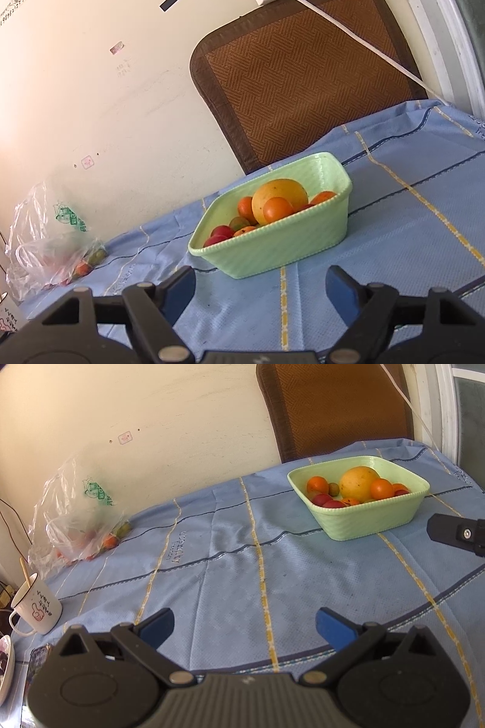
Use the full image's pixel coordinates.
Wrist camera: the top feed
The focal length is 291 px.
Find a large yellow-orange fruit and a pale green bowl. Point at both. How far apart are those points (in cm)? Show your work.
Large yellow-orange fruit: pixel (280, 186), depth ≈ 30.4 cm
Pale green bowl: pixel (293, 241), depth ≈ 25.7 cm
Gap across the image ≈ 5.2 cm
Depth gap = 30.4 − 25.7 = 4.7 cm
Total distance = √(gap across the image² + depth gap²) = √(5.2² + 4.7²) = 7.0 cm
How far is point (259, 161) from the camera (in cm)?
53.2
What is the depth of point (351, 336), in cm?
6.2
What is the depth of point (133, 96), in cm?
50.9
